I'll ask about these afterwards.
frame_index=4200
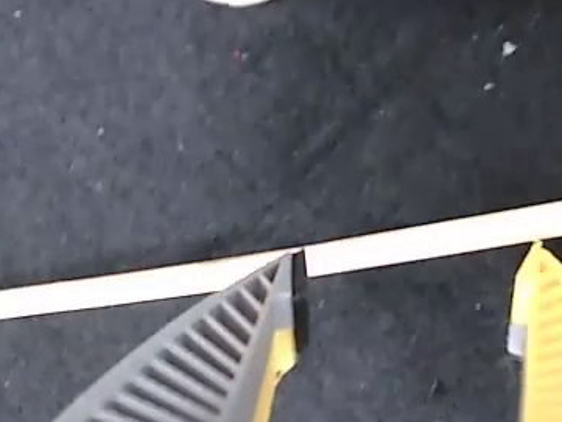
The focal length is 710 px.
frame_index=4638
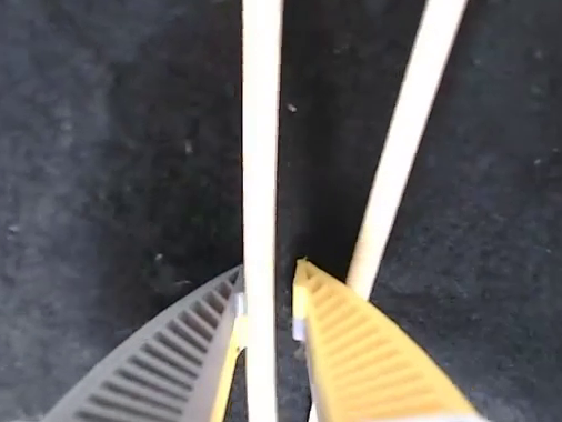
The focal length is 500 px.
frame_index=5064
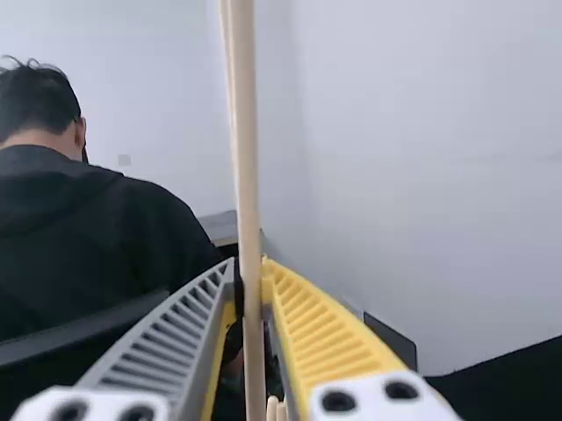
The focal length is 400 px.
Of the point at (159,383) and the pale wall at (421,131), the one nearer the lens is the point at (159,383).
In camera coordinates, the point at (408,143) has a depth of 93.5 centimeters.
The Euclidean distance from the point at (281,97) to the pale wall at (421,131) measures 61.6 centimeters.
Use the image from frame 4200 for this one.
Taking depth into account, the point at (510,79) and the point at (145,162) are 7.0 centimeters apart.
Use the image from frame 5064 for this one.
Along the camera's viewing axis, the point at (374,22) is 93.2 centimeters out.
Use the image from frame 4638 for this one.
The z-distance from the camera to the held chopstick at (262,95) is 10.8 centimeters.
